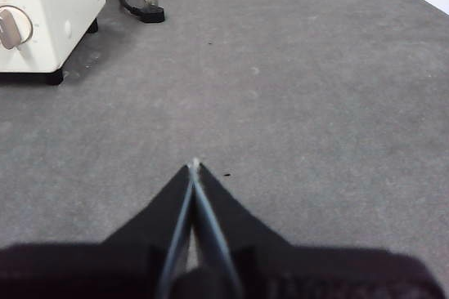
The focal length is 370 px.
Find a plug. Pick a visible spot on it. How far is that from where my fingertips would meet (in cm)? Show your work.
Where the fingertips would meet: pixel (196, 172), depth ≈ 13.4 cm
Plug: pixel (152, 13), depth ≈ 55.0 cm
Ahead = object depth − fingertip depth = 55.0 − 13.4 = 41.6 cm
Right of the fingertips ≈ -6.5 cm
Down from the fingertips ≈ -15.8 cm
Distance = √(ahead² + right² + down²) = √(41.6² + (-6.5)² + (-15.8)²) = 45.0 cm
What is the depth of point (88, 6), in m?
0.459
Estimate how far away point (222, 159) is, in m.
0.305
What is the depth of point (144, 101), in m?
0.378
